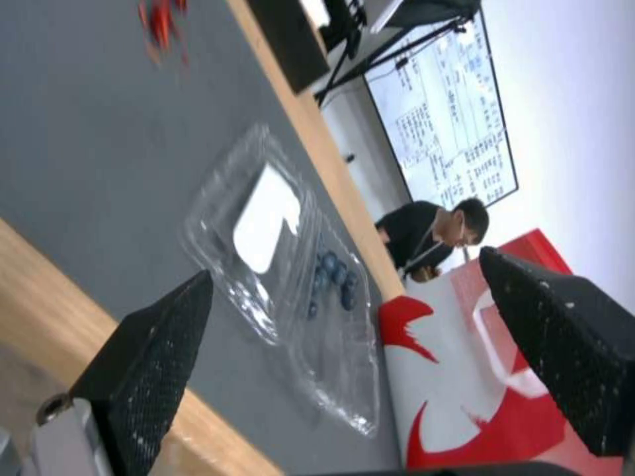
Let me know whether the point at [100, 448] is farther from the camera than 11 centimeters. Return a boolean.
false
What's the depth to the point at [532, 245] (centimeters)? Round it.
50
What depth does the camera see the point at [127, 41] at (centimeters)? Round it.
23
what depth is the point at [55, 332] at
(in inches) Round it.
5
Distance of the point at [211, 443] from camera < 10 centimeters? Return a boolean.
false
